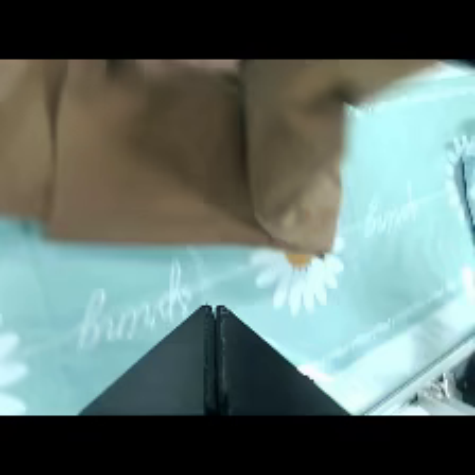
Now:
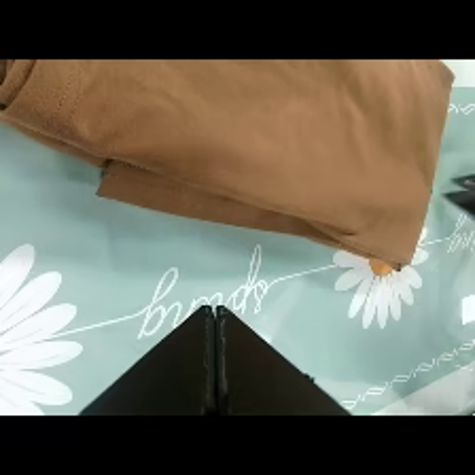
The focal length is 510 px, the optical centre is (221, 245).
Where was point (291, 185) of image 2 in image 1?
[198, 204]
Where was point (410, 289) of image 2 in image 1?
[332, 275]
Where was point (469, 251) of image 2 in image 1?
[387, 233]
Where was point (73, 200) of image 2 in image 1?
[2, 249]
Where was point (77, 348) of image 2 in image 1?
[25, 368]
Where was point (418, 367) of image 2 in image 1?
[354, 342]
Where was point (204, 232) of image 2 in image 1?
[124, 256]
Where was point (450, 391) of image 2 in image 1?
[391, 358]
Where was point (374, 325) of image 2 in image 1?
[301, 311]
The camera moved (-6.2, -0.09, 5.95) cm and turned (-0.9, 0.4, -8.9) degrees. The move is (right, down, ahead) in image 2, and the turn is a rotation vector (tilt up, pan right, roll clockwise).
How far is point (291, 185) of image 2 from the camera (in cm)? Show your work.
In image 1: (198, 204)
Lens distortion: small
Corrected for the turn = (198, 204) rotated by (0.9, -0.4, 8.9) degrees = (202, 193)
Parallax in x = 202 − 291 = -89 px
Pixels from centre = 202 − 221 = -19 px
Depth = (focal length × move right − pixels from centre × move ahead) / parallax = (510 × (-6.2) − (-19) × 5.95) / (-89) = (-3162 − (-113.05)) / (-89) = -3048.95 / (-89) = 34.3 cm
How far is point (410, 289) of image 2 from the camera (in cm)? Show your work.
In image 1: (332, 275)
Lens distortion: small
Corrected for the turn = (332, 275) rotated by (0.9, -0.4, 8.9) degrees = (323, 283)
Parallax in x = 323 − 410 = -87 px
Pixels from centre = 323 − 221 = 102 px
Depth = (focal length × move right − pixels from centre × move ahead) / parallax = (510 × (-6.2) − 102 × 5.95) / (-87) = (-3162 − 606.9) / (-87) = -3768.9 / (-87) = 43.3 cm
